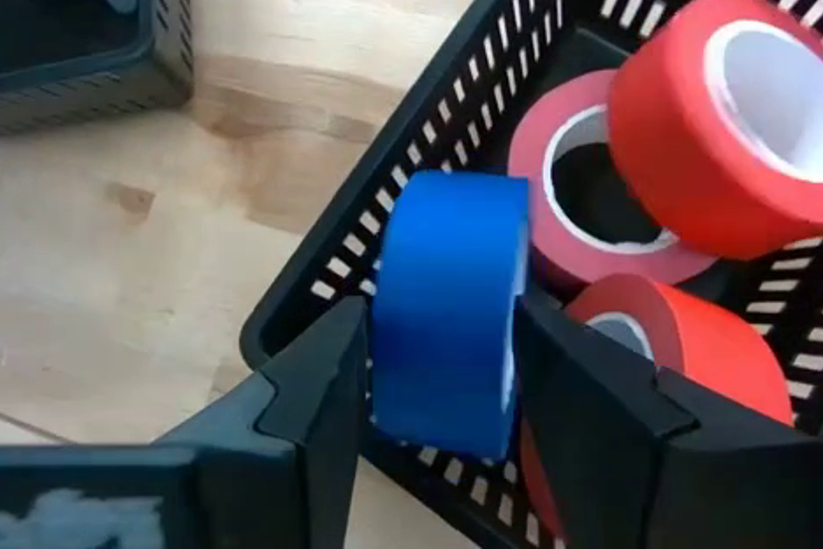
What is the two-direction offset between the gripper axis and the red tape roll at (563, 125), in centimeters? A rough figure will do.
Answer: 3 to the right, 3 up
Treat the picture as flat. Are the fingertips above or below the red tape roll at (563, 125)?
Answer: below
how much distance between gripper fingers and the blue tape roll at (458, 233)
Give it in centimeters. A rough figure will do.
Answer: 2
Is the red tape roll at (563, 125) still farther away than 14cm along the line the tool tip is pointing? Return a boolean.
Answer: false
